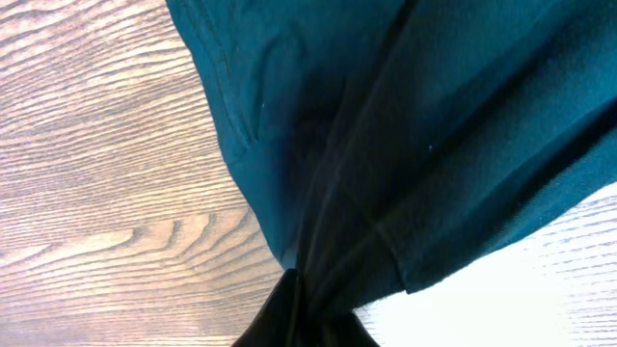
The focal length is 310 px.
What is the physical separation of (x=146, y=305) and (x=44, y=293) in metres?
0.109

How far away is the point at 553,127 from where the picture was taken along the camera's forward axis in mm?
153

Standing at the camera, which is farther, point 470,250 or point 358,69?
point 470,250

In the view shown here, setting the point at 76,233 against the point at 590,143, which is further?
the point at 76,233

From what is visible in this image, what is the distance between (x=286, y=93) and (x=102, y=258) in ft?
0.711

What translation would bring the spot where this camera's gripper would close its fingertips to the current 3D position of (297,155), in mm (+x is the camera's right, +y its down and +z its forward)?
(-6, -45, 89)

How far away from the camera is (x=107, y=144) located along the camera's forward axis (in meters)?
0.209

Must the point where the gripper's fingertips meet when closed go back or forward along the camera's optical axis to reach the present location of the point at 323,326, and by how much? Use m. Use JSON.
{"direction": "back", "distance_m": 0.030}

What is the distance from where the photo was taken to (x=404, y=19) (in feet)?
0.491

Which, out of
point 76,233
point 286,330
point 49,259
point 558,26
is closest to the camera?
point 286,330

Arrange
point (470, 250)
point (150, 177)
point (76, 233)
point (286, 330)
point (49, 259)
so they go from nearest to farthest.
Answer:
point (286, 330)
point (470, 250)
point (150, 177)
point (76, 233)
point (49, 259)

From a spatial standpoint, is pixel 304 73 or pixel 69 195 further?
pixel 69 195

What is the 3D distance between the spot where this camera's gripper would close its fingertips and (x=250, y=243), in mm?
137

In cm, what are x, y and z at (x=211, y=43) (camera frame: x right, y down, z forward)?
(-5.3, -7.1, 16.9)

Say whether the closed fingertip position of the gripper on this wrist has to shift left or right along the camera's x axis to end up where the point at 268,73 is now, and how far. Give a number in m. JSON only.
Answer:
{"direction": "left", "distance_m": 0.022}

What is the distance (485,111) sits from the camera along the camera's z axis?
15.8cm

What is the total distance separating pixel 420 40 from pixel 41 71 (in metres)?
0.225

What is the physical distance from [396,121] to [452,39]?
1.83 inches

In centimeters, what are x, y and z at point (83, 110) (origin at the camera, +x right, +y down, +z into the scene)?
(-14.6, -4.1, 20.0)

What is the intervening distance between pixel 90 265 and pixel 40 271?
59mm

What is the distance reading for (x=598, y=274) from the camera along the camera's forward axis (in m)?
0.187

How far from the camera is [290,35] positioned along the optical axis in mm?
162

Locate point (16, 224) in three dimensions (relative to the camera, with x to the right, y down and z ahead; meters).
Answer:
(-0.246, 0.042, 0.260)

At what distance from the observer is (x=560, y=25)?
13.9 centimetres

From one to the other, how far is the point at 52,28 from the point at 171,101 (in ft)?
0.256

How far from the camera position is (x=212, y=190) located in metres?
0.210

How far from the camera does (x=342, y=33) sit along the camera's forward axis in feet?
0.518
